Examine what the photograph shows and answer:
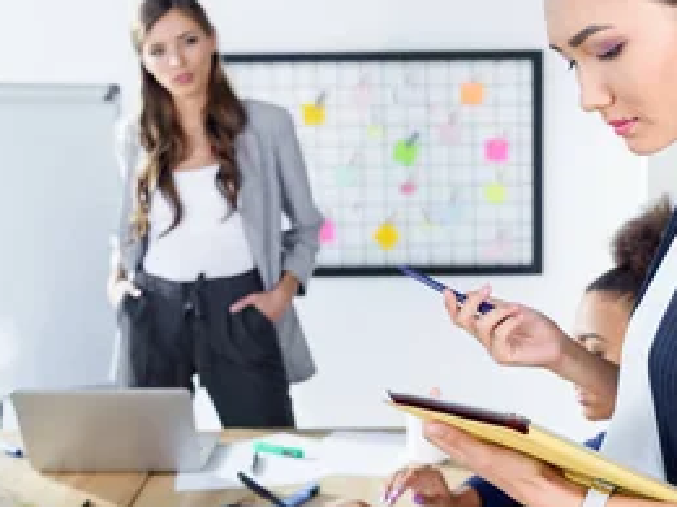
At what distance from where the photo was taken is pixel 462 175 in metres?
3.95

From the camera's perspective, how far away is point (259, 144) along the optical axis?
10.3ft

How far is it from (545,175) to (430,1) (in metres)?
0.65

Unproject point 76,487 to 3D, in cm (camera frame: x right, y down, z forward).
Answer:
(-42, 38, 207)

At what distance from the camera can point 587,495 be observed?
3.68 ft

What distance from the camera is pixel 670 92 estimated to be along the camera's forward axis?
1.17m

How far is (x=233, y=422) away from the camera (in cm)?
309

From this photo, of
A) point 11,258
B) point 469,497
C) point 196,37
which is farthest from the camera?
point 11,258

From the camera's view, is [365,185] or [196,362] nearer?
[196,362]

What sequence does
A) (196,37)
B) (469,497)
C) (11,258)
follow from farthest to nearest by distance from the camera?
(11,258)
(196,37)
(469,497)

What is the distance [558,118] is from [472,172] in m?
0.32

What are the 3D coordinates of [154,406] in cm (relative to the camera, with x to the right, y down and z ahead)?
(-30, 25, 206)

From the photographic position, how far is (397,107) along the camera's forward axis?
3.92 m

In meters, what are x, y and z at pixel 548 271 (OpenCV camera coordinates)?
(0.66, 0.06, 3.99)

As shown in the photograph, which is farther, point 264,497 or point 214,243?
point 214,243

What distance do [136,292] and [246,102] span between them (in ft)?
1.78

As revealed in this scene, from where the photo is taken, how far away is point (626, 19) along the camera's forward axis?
1155 mm

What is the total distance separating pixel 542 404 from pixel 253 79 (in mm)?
1371

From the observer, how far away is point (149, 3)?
9.87ft

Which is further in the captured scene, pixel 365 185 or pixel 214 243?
pixel 365 185

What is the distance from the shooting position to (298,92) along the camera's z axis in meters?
3.92

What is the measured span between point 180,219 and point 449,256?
1.17 metres

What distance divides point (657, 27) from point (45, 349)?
9.19 ft
